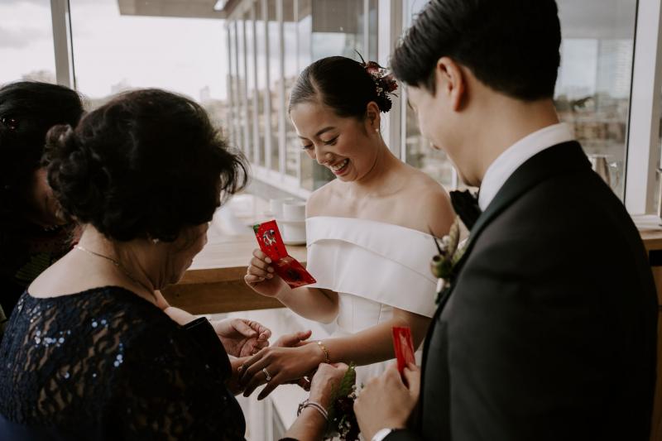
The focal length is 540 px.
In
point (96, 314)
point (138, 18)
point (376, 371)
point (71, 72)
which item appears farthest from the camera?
point (138, 18)

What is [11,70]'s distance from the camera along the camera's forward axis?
2.60m

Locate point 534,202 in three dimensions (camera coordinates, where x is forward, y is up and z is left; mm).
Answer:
(746, 25, -282)

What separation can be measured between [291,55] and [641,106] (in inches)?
120

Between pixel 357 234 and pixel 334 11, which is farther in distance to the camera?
pixel 334 11

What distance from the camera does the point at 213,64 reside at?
3.96 m

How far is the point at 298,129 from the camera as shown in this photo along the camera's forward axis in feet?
5.68

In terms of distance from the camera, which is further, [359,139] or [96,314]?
[359,139]

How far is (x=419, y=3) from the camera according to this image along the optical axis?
8.73ft

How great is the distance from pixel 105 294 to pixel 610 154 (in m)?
2.78

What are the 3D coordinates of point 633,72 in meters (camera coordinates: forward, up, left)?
(2.72, 0.75, -1.52)

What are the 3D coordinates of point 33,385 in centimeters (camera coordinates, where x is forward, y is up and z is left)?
(83, -26, 46)

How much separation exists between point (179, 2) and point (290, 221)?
6.85 ft

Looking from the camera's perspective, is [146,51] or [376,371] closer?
[376,371]

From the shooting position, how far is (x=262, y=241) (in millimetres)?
1684

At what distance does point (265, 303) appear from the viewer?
2549 mm

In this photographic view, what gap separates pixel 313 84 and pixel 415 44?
84 cm

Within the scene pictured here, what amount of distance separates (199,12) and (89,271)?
3.59 m

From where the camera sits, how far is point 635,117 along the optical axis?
9.00ft

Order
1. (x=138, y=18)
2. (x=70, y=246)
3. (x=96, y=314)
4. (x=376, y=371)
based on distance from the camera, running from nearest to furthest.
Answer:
(x=96, y=314) → (x=70, y=246) → (x=376, y=371) → (x=138, y=18)

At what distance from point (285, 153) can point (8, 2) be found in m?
2.87

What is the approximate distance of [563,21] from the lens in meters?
2.88

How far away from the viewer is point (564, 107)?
2889 millimetres
